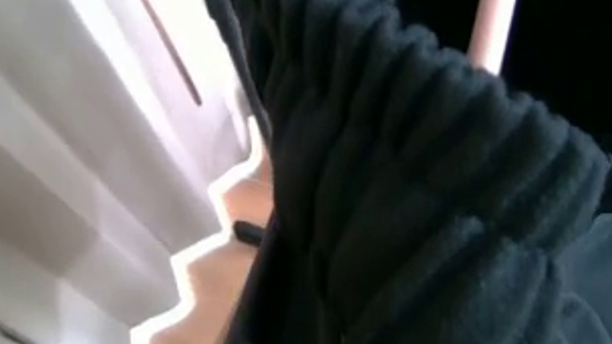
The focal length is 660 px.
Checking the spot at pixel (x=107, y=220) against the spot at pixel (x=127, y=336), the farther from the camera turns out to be the spot at pixel (x=127, y=336).
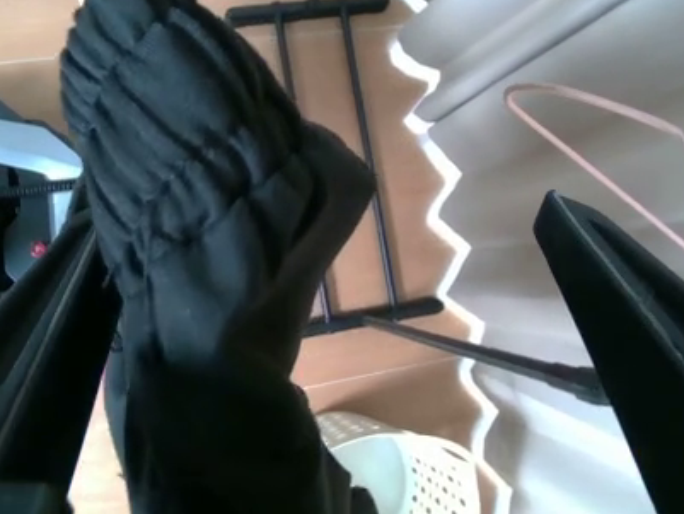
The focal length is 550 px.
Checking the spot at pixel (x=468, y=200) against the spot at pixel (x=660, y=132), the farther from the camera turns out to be the spot at pixel (x=468, y=200).
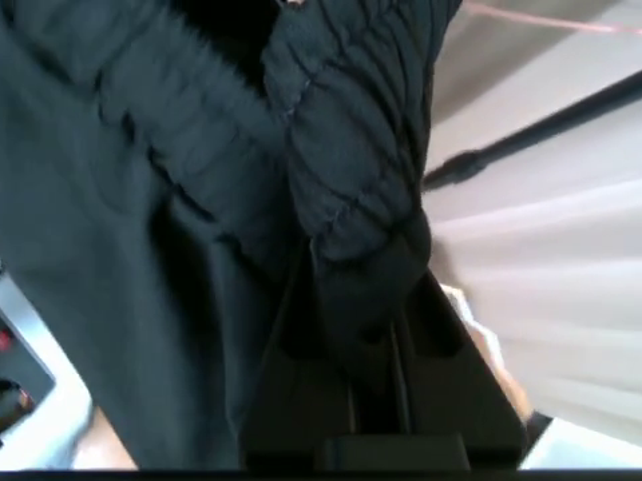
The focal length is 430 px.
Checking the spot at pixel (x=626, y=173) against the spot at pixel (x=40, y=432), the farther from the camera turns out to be the spot at pixel (x=40, y=432).
